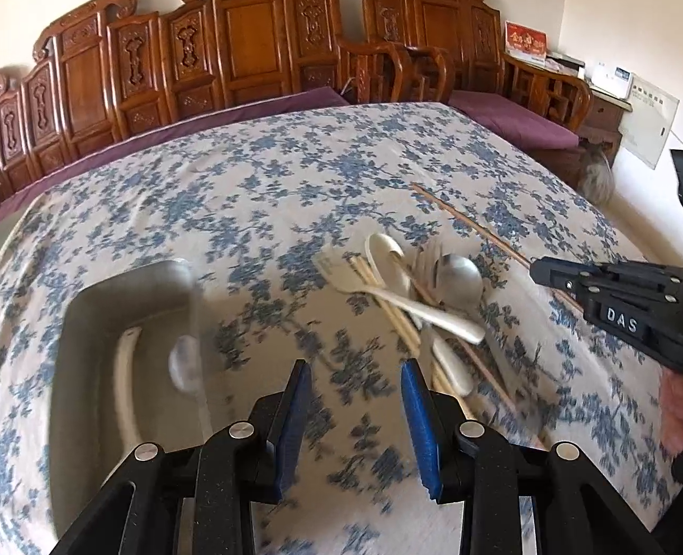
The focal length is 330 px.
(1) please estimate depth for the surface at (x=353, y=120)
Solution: 0.562 m, roughly.
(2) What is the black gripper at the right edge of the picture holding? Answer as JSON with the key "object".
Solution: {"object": "chopstick"}
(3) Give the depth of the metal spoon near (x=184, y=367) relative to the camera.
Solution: Around 0.200 m.
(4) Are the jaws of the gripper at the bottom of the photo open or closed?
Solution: Open
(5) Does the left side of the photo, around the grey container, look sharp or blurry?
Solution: Somewhat blurry
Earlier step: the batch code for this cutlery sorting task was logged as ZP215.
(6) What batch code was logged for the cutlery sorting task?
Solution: ZP215
